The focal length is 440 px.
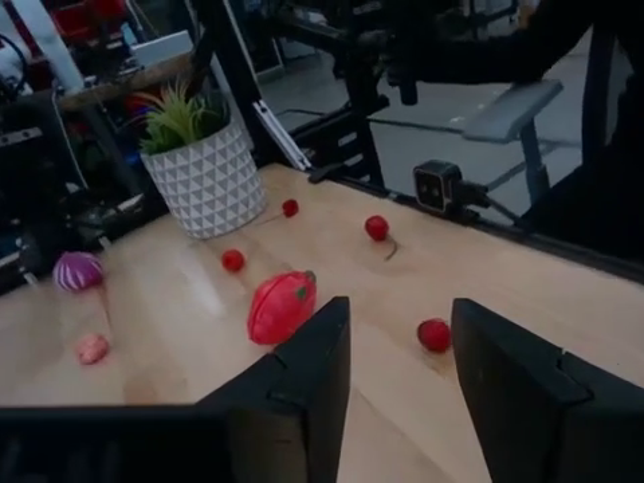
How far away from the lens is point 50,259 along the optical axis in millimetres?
684

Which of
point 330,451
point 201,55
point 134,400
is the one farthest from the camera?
point 201,55

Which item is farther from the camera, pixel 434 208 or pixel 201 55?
pixel 201 55

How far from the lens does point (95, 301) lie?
21.99 inches

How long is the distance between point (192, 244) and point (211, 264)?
8.6 centimetres

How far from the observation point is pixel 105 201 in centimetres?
81.7

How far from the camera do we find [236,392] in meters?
0.063

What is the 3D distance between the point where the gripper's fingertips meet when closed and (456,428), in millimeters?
179

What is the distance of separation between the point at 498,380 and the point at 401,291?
0.992 ft

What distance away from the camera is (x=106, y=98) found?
2402mm

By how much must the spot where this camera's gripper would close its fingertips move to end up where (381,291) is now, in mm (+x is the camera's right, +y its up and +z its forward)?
(33, -25, 277)

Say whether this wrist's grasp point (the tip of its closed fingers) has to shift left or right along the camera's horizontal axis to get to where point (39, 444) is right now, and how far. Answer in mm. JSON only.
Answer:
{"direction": "left", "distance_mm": 44}

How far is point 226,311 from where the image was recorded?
440mm

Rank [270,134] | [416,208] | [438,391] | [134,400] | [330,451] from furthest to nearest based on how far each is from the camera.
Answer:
1. [270,134]
2. [416,208]
3. [134,400]
4. [438,391]
5. [330,451]

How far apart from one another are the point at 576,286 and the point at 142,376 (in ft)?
1.210

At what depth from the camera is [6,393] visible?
1.456ft

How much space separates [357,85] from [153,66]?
1929mm

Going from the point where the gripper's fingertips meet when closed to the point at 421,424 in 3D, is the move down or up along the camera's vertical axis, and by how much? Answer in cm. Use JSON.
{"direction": "down", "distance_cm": 9.2}

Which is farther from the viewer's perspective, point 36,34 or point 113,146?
point 113,146

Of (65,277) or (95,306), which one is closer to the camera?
(95,306)

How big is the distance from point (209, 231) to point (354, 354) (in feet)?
1.112

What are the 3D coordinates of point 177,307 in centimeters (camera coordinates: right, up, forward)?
(-15.2, -7.1, 47.6)

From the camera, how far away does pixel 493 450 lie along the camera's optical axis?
7.9cm

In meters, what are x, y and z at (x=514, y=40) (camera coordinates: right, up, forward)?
(0.265, 0.276, 0.574)

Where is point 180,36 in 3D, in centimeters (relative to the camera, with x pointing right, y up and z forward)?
(-75.2, 109.7, 240.6)

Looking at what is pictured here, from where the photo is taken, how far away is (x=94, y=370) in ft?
1.399

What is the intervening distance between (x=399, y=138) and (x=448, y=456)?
3067 millimetres
